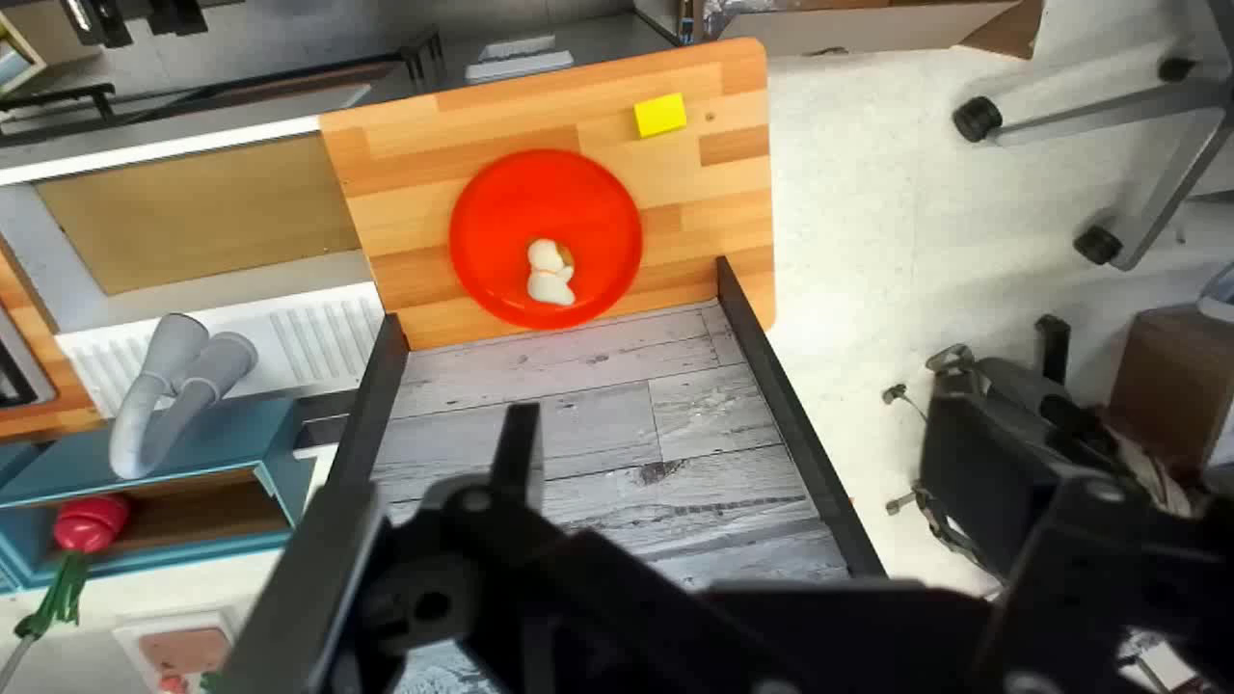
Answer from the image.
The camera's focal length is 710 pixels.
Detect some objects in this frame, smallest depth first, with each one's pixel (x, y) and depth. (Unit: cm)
- grey faucet: [182, 360]; 53.9 cm
- yellow block: [666, 113]; 61.4 cm
- red plate: [519, 199]; 64.6 cm
- white dog figurine: [550, 275]; 65.3 cm
- teal wooden shelf: [233, 483]; 66.6 cm
- black office chair: [1184, 89]; 115.4 cm
- cardboard box: [1172, 393]; 140.0 cm

